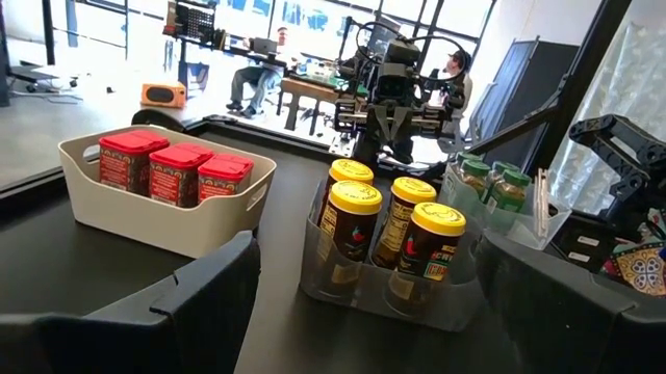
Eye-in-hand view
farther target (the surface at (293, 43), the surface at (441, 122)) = The surface at (293, 43).
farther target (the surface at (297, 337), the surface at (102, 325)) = The surface at (297, 337).
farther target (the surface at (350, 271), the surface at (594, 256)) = The surface at (594, 256).
